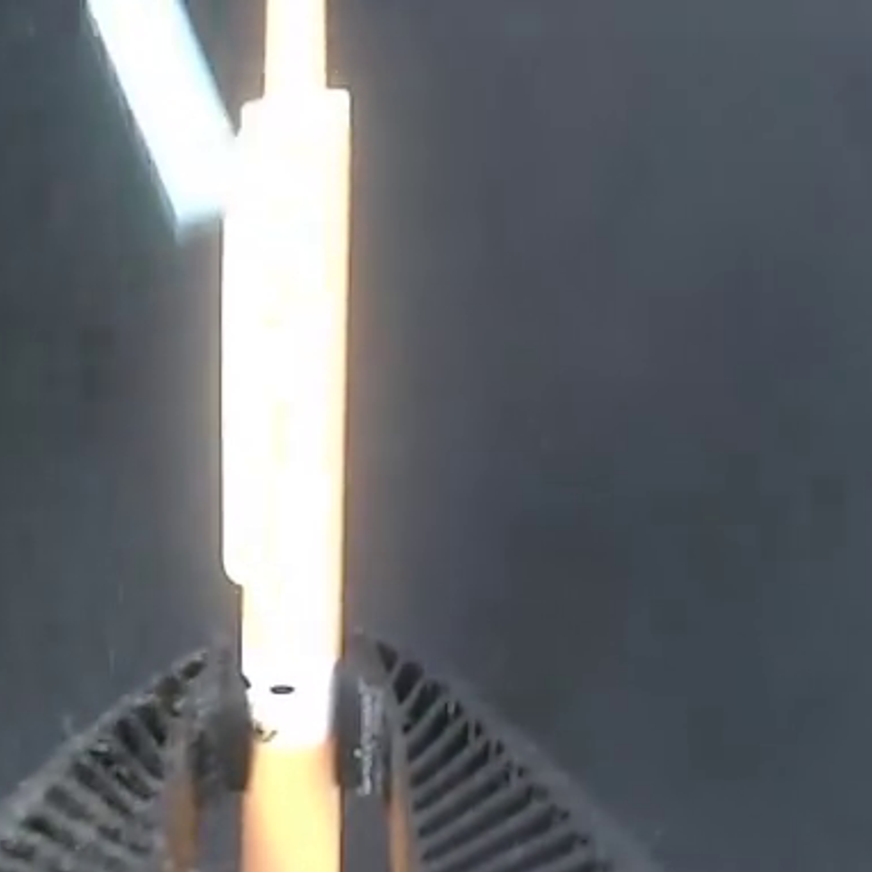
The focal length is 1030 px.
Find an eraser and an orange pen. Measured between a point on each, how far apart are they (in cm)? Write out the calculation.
Eraser: at (163, 92), depth ≈ 24.1 cm
Orange pen: at (288, 343), depth ≈ 12.8 cm
Offset in the image plane ≈ 8.7 cm
Depth offset = 24.1 - 12.8 = 11.3 cm
Straight-line distance = √(offset in the image plane² + depth offset²) = √(8.7² + 11.3²) = 14.3 cm
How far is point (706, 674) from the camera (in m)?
0.26
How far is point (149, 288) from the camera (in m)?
0.24
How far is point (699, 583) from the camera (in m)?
0.26
